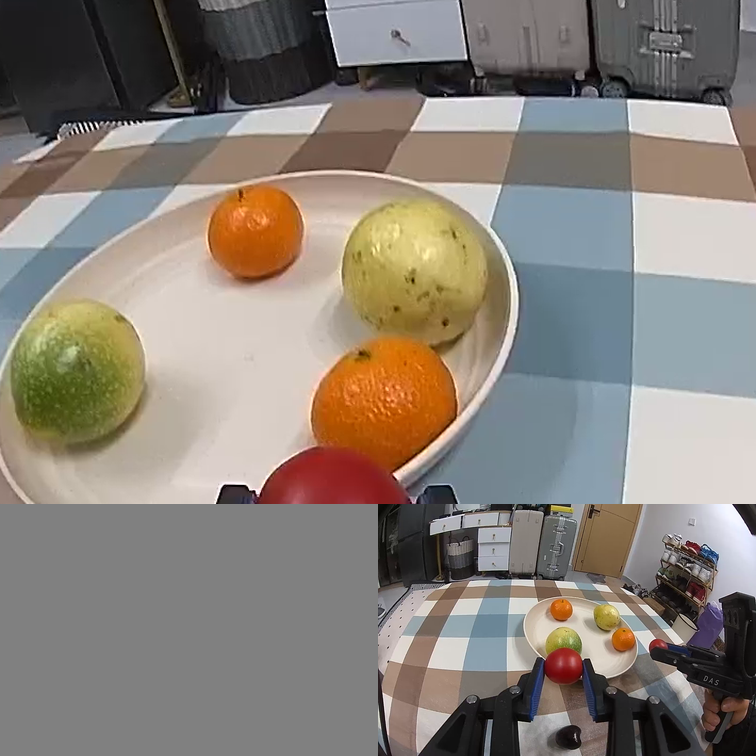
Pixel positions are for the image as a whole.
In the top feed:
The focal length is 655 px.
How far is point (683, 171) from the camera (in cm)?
31.4
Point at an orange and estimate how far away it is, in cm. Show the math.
Location: (383, 402)
Endpoints: (324, 377), (451, 423)
Size in the image = √((451 - 324)² + (423 - 377)²) = 135 px
True size ≈ 4.0 cm
Depth = focal length · true size / size in the image = 655 · 4.0 / 135 = 19.4 cm
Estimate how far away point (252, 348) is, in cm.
26.8
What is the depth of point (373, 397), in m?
0.187
